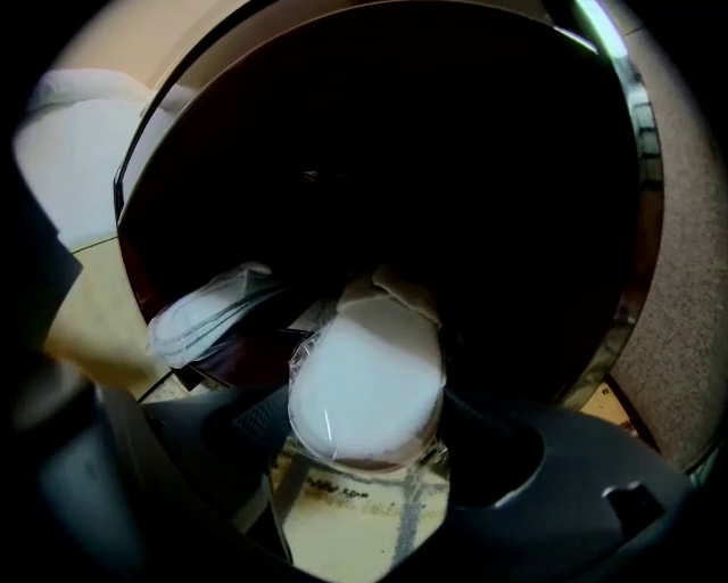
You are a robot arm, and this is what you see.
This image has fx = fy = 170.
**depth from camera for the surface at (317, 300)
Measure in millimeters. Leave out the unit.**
261

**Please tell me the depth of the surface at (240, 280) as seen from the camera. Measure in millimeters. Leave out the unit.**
209

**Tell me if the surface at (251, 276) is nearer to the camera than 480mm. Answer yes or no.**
Yes

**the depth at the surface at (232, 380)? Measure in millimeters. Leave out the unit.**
125

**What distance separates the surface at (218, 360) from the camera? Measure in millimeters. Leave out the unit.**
145

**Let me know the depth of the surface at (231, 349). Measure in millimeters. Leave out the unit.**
161

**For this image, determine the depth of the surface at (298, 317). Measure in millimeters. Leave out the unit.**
219

